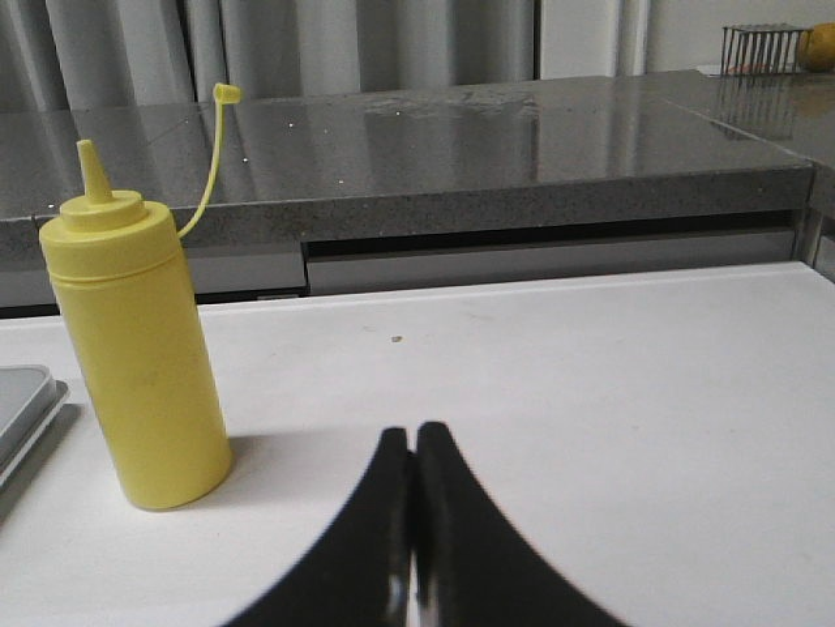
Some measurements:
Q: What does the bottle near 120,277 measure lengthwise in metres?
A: 0.201
